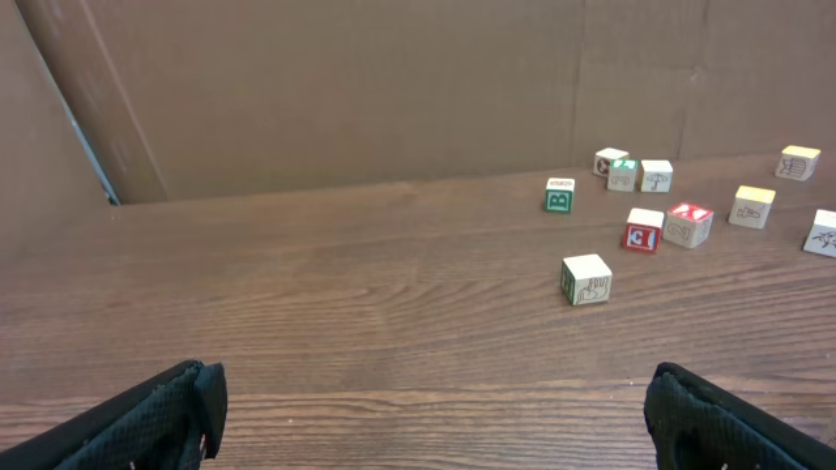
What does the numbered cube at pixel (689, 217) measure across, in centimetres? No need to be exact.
Probably around 4 centimetres.
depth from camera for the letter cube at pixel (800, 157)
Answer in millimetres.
485 millimetres from the camera.
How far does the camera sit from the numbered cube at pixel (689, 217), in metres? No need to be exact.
0.40 metres, roughly.
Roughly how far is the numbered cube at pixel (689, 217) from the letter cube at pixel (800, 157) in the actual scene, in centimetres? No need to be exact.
They're about 22 centimetres apart.
